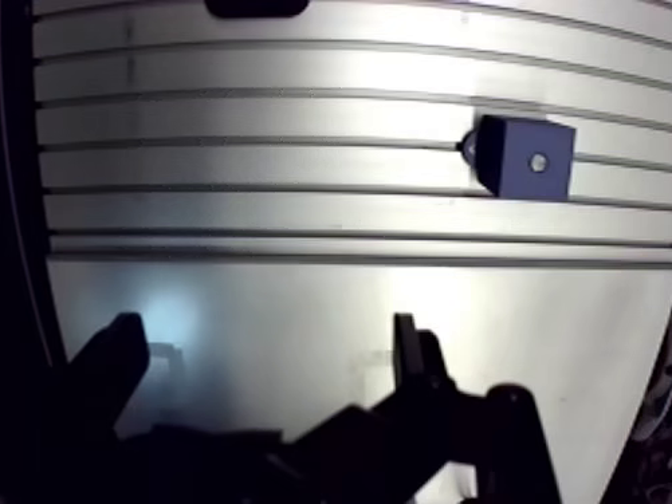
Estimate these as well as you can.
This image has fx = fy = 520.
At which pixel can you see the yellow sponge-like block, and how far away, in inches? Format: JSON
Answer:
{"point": null, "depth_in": null}
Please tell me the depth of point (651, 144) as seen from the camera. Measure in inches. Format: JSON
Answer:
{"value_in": 20.4}
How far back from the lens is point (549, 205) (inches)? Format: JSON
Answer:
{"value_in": 21.4}
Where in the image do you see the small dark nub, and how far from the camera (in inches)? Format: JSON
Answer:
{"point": [463, 145], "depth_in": 20.3}
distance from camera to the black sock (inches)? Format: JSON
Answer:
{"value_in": null}
